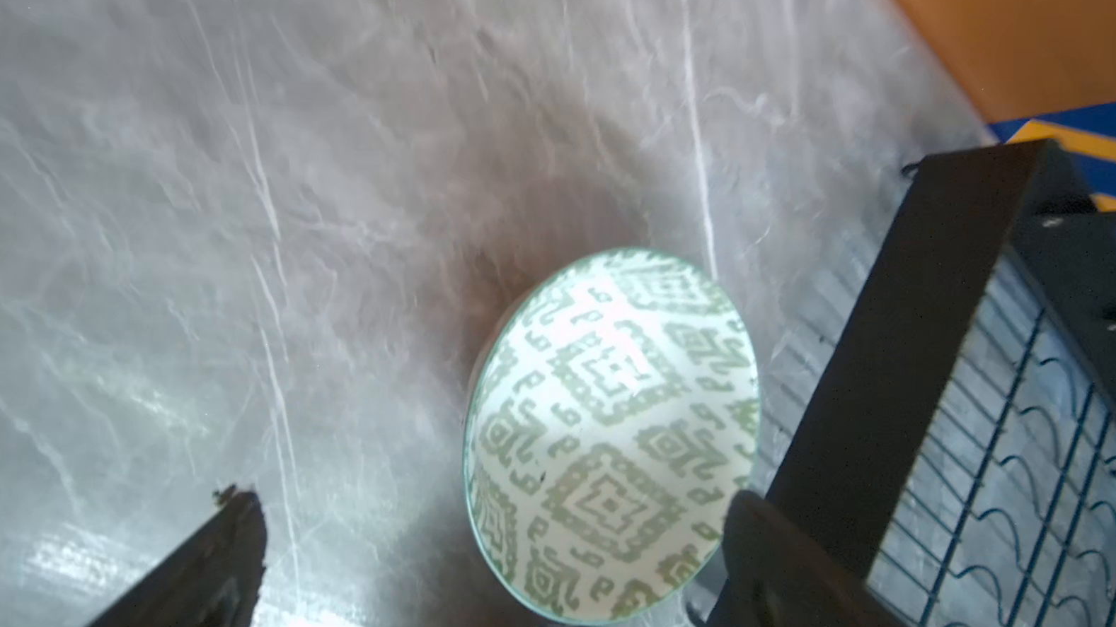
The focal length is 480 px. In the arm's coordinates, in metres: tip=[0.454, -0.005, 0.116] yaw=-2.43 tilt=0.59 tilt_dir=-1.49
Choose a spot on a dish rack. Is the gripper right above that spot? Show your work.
Dish rack: at (924, 287)
Going straight down, the gripper lands at: (400, 386)
Offset right in the image ≈ 0.252 m
Offset up in the image ≈ 0.032 m
Image right, in the arm's axes = (cos(yaw), sin(yaw)) = (cos(-2.43), sin(-2.43)) = (-0.757, -0.653)
Image up, in the arm's axes = (-sin(yaw), cos(yaw)) = (0.653, -0.757)
Move = offset right × image right + offset up × image up = 0.252 × (-0.757, -0.653) + 0.032 × (0.653, -0.757) = (-0.170, -0.189) m
New position = tip + move = (0.454, -0.005) + (-0.170, -0.189) = (0.284, -0.194) m
Distance to move = √((-0.170)² + (-0.189)²) = 0.254 m
Lined up (within 0.02 m)? 0.254 ≥ 0.02, so no
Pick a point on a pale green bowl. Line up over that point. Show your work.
Pale green bowl: at (608, 434)
Going straight down, the gripper lands at: (400, 386)
Offset right in the image ≈ 0.090 m
Offset up in the image ≈ -0.026 m
Image right, in the arm's axes = (cos(yaw), sin(yaw)) = (cos(-2.43), sin(-2.43)) = (-0.757, -0.653)
Image up, in the arm's axes = (-sin(yaw), cos(yaw)) = (0.653, -0.757)
Move = offset right × image right + offset up × image up = 0.090 × (-0.757, -0.653) + (-0.026) × (0.653, -0.757) = (-0.085, -0.039) m
New position = tip + move = (0.454, -0.005) + (-0.085, -0.039) = (0.369, -0.044) m
Distance to move = √((-0.085)² + (-0.039)²) = 0.094 m
Lined up to begin with (within 0.02 m)? 0.094 ≥ 0.02, so no
